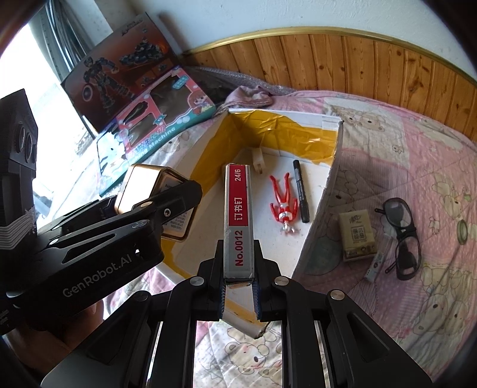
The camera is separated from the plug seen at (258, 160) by 14.4 in.
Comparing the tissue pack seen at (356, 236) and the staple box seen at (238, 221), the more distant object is the tissue pack.
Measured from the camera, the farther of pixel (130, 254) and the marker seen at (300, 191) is the marker seen at (300, 191).
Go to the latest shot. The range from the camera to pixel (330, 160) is 12.3 in.
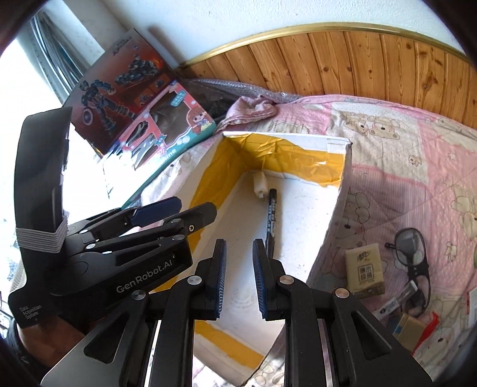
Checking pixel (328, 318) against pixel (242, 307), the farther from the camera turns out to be pixel (242, 307).
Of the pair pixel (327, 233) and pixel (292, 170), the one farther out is pixel (292, 170).
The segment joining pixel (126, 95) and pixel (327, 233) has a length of 30.1 in.
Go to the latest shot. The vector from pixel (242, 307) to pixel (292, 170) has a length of 10.0 in.
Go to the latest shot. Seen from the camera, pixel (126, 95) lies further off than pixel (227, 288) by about 9.7 in.
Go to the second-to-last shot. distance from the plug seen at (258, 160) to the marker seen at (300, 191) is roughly 4.3 in
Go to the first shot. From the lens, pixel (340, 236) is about 10.1 in away.
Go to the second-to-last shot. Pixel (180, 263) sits 12.7 in from the camera.
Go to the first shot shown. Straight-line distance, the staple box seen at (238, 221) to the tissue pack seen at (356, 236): 8.8 in.
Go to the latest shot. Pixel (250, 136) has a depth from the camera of 11.6 in.
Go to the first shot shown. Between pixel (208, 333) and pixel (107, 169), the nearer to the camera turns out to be pixel (208, 333).
